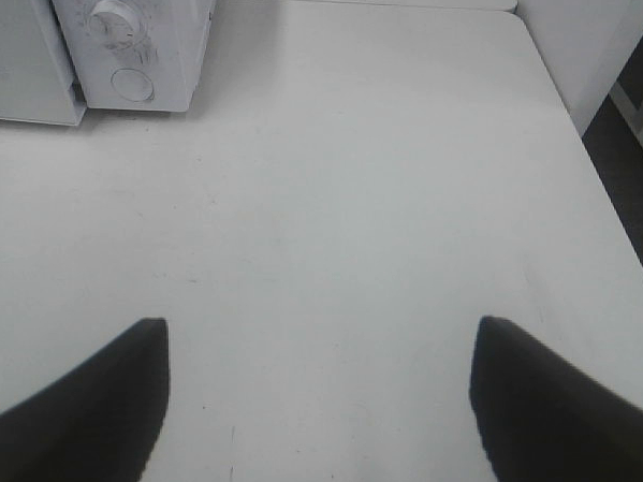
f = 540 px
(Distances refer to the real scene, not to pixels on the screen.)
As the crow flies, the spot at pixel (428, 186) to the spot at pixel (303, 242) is 13.1 cm.
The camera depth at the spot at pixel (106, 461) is 8.8 cm.
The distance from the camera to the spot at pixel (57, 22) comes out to 43.4 cm.
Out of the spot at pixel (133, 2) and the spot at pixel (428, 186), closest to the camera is the spot at pixel (133, 2).
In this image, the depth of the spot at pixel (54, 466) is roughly 7.0 cm.
